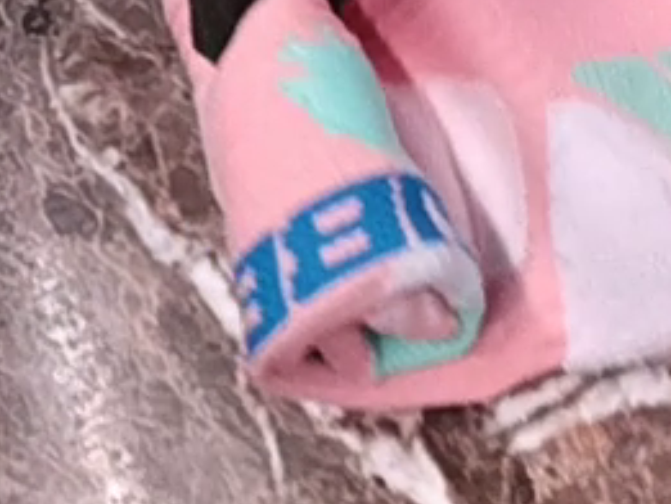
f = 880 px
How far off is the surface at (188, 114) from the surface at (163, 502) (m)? 0.076
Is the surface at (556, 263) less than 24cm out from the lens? Yes.
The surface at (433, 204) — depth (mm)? 116
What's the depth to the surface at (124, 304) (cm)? 15.7
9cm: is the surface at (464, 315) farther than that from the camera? Yes.
